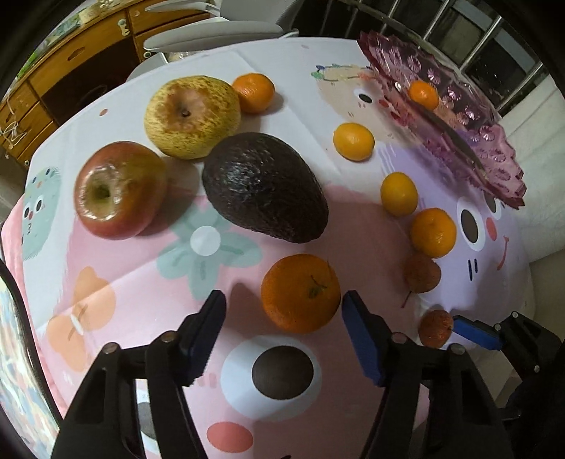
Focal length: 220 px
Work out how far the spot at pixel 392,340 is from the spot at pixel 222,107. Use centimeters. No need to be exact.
16 cm.

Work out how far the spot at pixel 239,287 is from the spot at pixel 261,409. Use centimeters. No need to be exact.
9 cm.

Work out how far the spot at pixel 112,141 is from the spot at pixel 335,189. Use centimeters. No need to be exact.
22 cm.

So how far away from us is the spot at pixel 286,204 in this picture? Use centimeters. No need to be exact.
11 cm.

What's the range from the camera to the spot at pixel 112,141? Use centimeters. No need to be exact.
15 cm.

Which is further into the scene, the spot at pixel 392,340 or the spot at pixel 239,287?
The spot at pixel 239,287.

